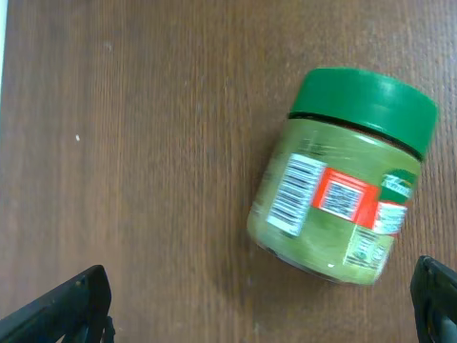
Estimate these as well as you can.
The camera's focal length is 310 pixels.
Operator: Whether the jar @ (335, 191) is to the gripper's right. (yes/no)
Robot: yes
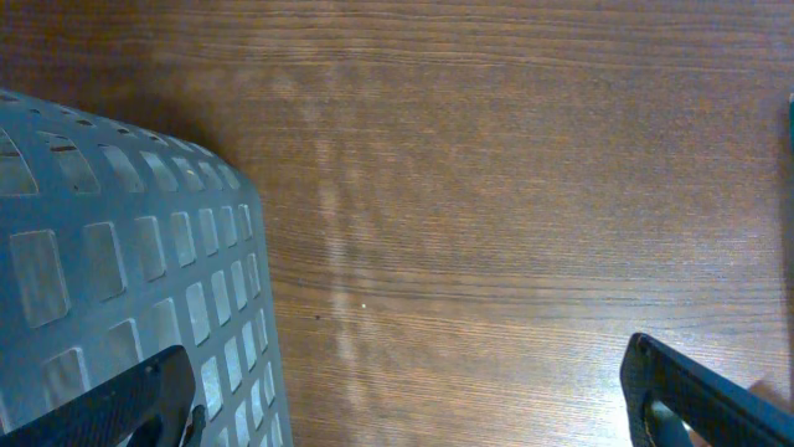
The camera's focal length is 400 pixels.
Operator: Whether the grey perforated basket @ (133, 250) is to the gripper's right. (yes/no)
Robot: no
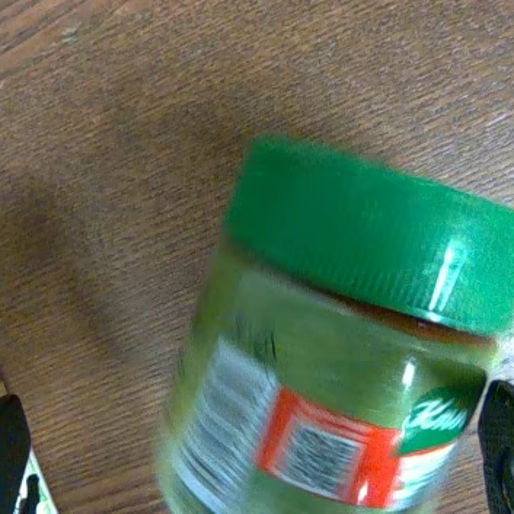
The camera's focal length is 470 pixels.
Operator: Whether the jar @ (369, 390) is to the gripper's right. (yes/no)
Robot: yes
